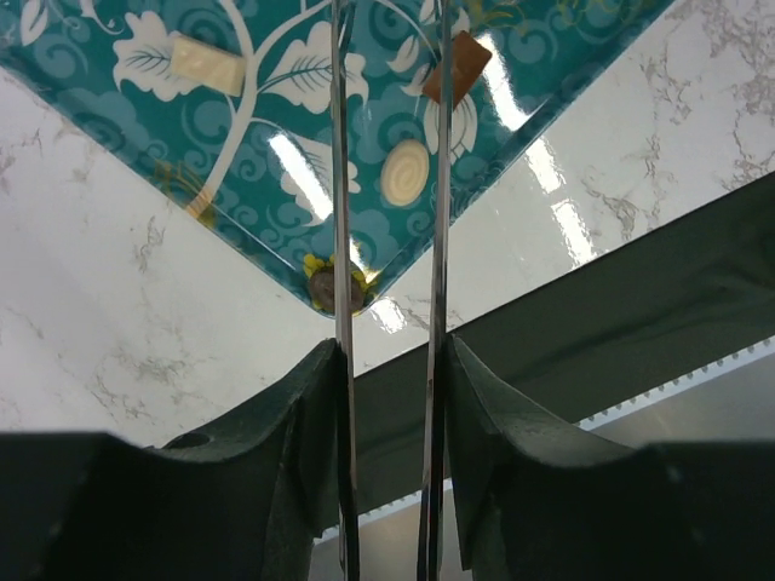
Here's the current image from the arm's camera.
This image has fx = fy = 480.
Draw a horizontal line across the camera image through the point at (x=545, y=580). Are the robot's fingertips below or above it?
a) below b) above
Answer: b)
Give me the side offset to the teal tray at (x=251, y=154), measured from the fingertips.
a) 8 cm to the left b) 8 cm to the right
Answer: a)
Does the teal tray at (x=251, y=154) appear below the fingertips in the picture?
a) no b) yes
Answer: a)
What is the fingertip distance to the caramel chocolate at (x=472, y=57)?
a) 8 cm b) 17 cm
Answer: b)
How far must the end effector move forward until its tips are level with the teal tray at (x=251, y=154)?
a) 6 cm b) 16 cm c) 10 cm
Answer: b)
